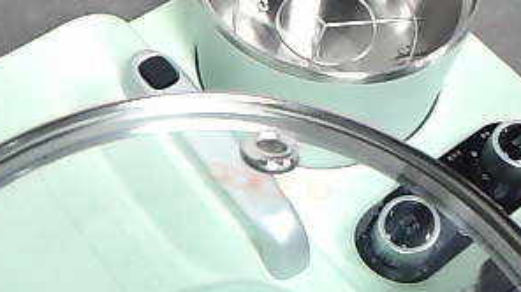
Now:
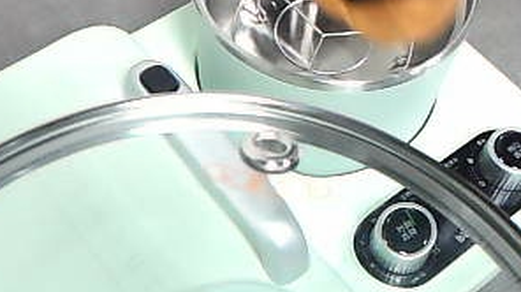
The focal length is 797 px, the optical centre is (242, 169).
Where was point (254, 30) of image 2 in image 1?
[255, 19]
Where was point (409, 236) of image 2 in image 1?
[412, 230]
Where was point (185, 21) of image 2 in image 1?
[185, 9]
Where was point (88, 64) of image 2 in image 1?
[86, 53]
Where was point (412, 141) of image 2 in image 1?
[414, 135]
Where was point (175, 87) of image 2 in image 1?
[174, 78]
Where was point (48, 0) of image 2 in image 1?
out of view
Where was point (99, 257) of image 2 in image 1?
[97, 252]
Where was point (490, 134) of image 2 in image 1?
[494, 127]
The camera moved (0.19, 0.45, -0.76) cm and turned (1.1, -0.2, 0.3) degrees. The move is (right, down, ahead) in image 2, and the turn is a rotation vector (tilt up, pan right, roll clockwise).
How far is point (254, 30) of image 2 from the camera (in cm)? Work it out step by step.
Same point in image 1: (255, 19)
Lens distortion: small
Without the rotation = (255, 19) rotated by (-1.1, 0.2, -0.3) degrees = (257, 35)
Disparity in y = 35 − 30 = 5 px, too small to triangulate
Depth by eye ≈ 47.8 cm
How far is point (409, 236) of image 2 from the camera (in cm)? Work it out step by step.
Same point in image 1: (412, 230)
Lens distortion: small
Without the rotation = (412, 230) rotated by (-1.1, 0.2, -0.3) degrees = (416, 245)
Disparity in y = 245 − 236 = 9 px, too small to triangulate
Depth by eye ≈ 43.3 cm
